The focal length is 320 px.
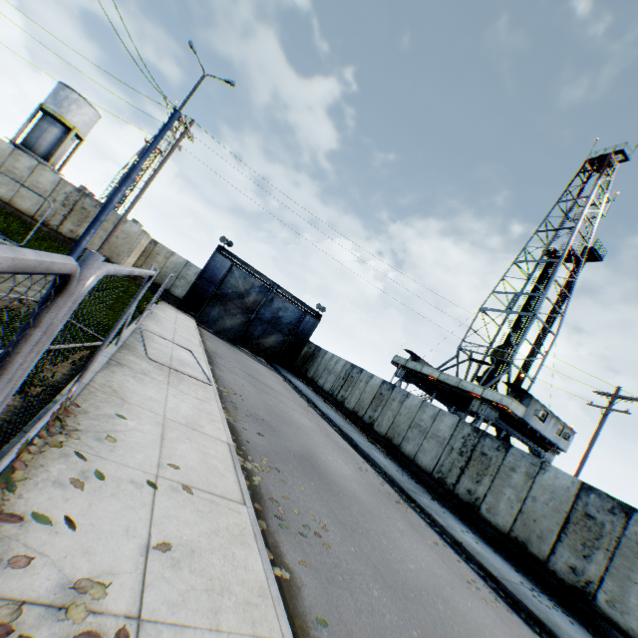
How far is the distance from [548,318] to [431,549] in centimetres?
3047

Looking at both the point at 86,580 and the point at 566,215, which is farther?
the point at 566,215

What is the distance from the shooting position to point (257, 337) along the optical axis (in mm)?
27984

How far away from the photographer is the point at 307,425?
13.2 meters

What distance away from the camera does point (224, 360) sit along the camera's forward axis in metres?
16.4

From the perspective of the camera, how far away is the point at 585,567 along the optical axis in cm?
915

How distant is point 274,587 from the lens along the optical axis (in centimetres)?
344

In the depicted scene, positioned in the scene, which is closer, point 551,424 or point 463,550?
point 463,550

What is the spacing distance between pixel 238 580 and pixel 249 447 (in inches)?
165

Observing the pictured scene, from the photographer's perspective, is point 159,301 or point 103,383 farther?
point 159,301

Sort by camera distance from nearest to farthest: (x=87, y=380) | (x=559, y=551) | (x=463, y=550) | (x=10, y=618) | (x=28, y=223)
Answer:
(x=10, y=618) < (x=87, y=380) < (x=463, y=550) < (x=559, y=551) < (x=28, y=223)

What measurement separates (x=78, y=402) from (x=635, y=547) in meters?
13.6

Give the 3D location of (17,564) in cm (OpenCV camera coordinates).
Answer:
(-206, 168, 218)

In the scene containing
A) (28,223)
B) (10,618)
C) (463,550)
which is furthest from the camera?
(28,223)

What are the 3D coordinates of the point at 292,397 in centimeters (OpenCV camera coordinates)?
(-148, 439, 1789)

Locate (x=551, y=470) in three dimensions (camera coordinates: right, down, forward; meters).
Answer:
(8.01, 5.20, 10.98)

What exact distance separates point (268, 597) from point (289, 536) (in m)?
1.70

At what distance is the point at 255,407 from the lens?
36.4ft

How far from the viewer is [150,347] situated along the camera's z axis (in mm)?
9648

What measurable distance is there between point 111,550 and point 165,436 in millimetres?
2503

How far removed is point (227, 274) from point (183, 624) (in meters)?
25.5

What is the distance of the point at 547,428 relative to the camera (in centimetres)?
2409

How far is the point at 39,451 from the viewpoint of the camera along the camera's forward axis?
10.6ft
